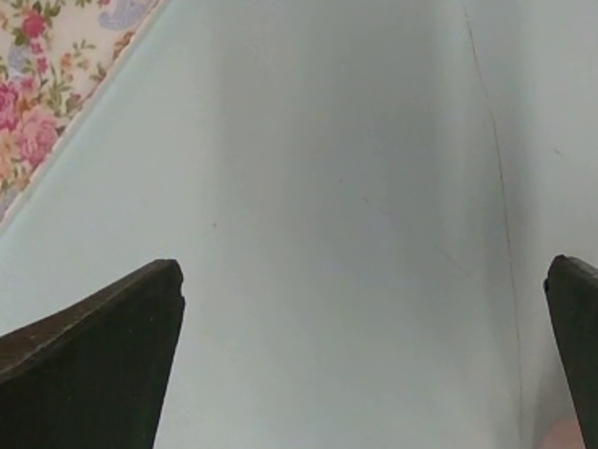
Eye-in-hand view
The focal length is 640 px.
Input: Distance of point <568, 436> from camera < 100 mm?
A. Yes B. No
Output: B
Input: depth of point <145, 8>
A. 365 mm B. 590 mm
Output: A
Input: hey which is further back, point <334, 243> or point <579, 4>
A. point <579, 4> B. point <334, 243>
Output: B
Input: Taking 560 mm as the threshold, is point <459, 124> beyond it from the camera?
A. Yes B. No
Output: B
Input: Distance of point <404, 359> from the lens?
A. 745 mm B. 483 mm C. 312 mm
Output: C
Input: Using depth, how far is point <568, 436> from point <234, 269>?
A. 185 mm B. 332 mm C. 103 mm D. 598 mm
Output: A
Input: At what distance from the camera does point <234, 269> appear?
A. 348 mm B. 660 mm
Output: A
